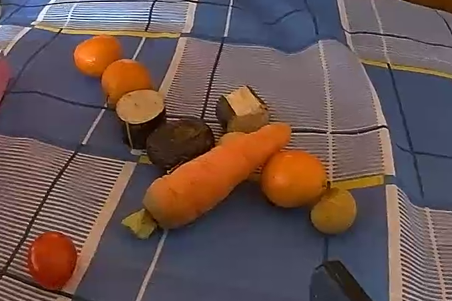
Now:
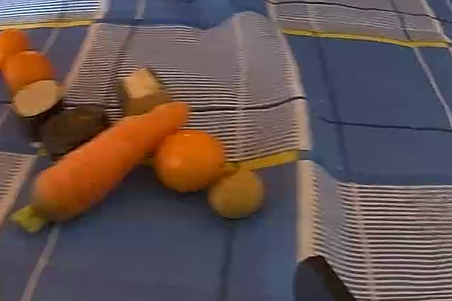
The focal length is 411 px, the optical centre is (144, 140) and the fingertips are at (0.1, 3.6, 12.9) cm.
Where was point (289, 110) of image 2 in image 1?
[374, 137]
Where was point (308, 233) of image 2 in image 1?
[396, 250]
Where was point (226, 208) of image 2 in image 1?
[326, 224]
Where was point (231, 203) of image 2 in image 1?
[332, 220]
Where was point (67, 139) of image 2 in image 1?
[178, 149]
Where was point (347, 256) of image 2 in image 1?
[425, 272]
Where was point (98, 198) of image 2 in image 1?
[207, 208]
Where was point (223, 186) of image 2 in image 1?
[325, 204]
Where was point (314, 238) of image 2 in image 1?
[401, 255]
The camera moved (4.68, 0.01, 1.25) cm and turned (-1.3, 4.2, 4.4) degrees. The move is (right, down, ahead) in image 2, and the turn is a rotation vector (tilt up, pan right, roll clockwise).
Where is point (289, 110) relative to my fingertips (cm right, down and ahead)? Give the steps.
In image 1: (374, 137)
Lens distortion: too large to triangulate
Depth by eye ≈ 25.2 cm
Right of the camera ≈ 9.3 cm
Down from the camera ≈ -1.9 cm
Offset = (right, down, depth) − fingertips = (9.3, -1.9, 25.2) − (0.1, 3.6, 12.9) = (9.2, -5.5, 12.3) cm
Would closing now pinch that exact spot? no
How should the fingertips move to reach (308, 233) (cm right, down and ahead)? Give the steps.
In image 1: (396, 250)
Lens distortion: too large to triangulate
Depth by eye ≈ 18.8 cm
Right of the camera ≈ 8.1 cm
Down from the camera ≈ 4.6 cm
Offset = (right, down, depth) − fingertips = (8.1, 4.6, 18.8) − (0.1, 3.6, 12.9) = (8.0, 1.0, 5.9) cm
Would closing now pinch that exact spot? no
